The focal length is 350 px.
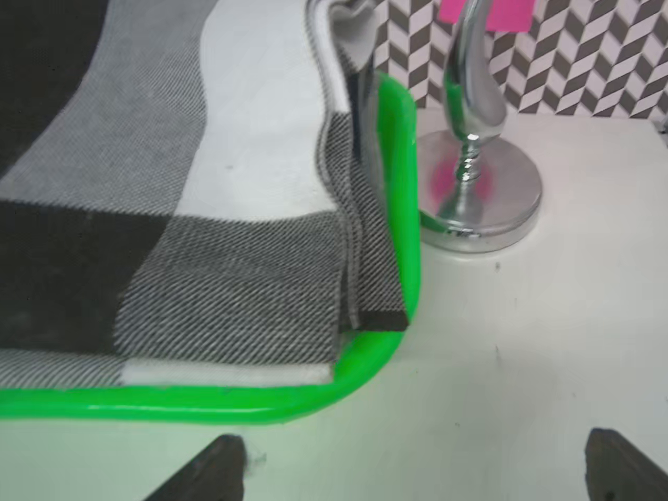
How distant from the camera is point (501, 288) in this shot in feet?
0.907

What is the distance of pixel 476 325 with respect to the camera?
0.850 ft

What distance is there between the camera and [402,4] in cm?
37.5

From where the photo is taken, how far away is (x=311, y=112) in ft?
0.550

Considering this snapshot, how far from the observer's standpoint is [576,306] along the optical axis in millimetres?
259

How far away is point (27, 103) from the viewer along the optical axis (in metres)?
0.208

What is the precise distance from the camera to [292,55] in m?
0.174

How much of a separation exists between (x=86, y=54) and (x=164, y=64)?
0.049m

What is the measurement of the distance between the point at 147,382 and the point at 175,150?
105mm

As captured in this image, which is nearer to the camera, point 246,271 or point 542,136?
point 246,271

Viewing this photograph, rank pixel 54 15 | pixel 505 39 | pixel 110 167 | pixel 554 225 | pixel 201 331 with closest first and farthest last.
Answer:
pixel 201 331 → pixel 110 167 → pixel 54 15 → pixel 554 225 → pixel 505 39

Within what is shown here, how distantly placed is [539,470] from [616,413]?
0.066 meters

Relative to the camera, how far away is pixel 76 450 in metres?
0.233

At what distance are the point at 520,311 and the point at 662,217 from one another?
193mm

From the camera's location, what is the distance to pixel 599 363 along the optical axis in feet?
0.750

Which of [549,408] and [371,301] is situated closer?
[371,301]

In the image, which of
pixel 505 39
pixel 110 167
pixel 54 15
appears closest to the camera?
pixel 110 167

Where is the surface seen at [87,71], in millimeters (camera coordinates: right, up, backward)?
(-139, 96, -218)

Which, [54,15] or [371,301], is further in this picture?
[54,15]

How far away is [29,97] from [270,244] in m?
0.164

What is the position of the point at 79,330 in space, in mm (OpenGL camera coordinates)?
(-90, -26, -140)

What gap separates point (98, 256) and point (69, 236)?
19 mm

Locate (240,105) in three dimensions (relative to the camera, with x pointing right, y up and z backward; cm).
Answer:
(-4.7, 7.1, -18.8)
